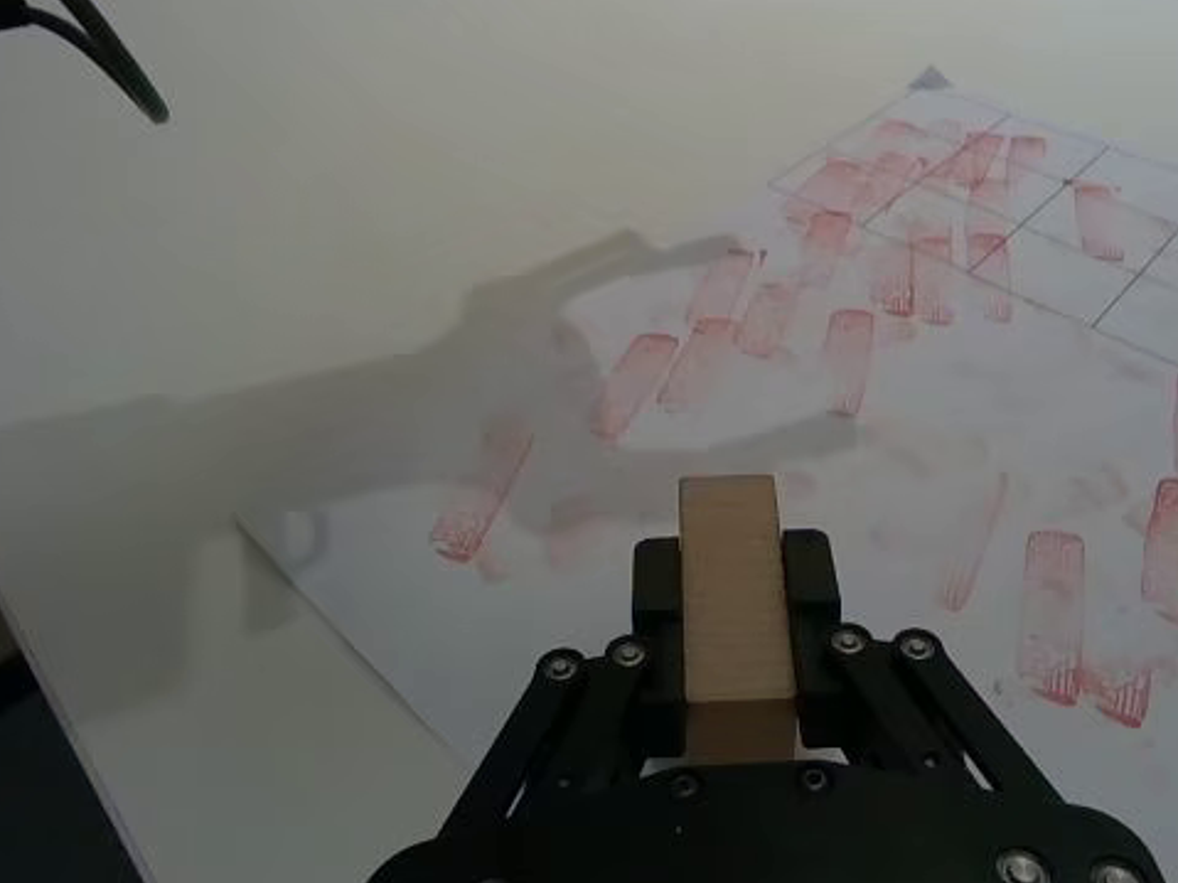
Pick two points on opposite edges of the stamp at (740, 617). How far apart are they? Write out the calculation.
Actual span ≈ 1.7 cm
Endpoints: (682, 620), (787, 616)
Span in the image = √((787 − 682)² + (620 − 616)²) = 105 px
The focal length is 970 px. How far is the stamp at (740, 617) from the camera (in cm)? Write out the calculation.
Depth = focal length × actual span / span in the image = 970 × 1.7 / 105 = 15.7 cm
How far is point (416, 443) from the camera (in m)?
0.239
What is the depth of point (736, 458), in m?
0.234
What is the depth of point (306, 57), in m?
0.418
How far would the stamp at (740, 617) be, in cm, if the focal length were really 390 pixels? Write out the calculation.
Depth = focal length × actual span / span in the image = 390 × 1.7 / 105 = 6.3 cm
